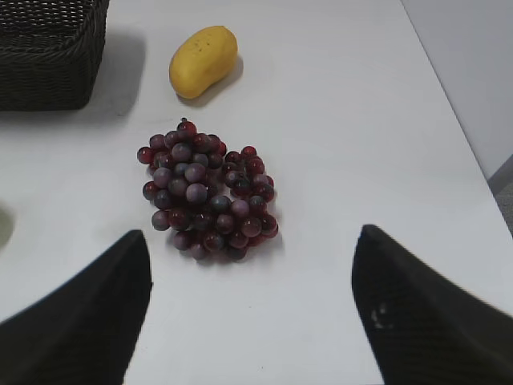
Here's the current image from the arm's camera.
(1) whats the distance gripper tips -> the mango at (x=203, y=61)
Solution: 37.1 cm
